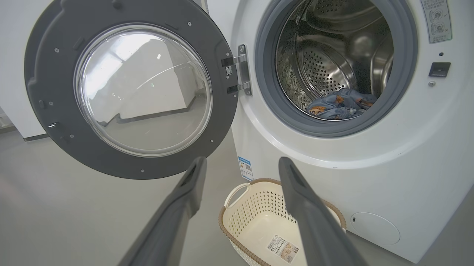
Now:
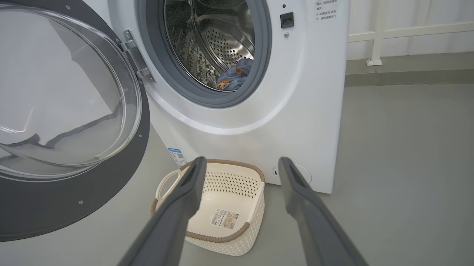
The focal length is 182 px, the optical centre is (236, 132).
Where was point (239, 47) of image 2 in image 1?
[335, 71]
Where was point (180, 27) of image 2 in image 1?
[282, 45]
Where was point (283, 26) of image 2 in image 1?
[431, 74]
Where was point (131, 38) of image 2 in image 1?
[244, 52]
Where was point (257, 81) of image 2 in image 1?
[371, 121]
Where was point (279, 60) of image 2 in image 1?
[411, 106]
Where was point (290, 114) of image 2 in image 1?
[403, 167]
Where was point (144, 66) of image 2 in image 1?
[246, 80]
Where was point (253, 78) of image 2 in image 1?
[368, 117]
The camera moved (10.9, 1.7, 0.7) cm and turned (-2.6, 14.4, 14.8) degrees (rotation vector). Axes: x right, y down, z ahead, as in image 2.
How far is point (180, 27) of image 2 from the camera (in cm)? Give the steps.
In image 1: (282, 45)
Lens distortion: small
Without the rotation = (282, 45) rotated by (2.6, -14.4, -14.8) degrees = (212, 33)
Shift in x = 212 - 180 = 32 px
Pixels from centre = 212 - 236 = -24 px
Depth = (focal length * move right - pixels from centre * move ahead) / shift = (182 * 10.9 - (-24) * 0.7) / 32 = (1983.8 - (-16.8)) / 32 = 2000.6 / 32 = 62.5 cm
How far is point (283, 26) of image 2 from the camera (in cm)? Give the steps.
In image 1: (431, 74)
Lens distortion: too large to triangulate
Depth by eye: about 30.7 cm
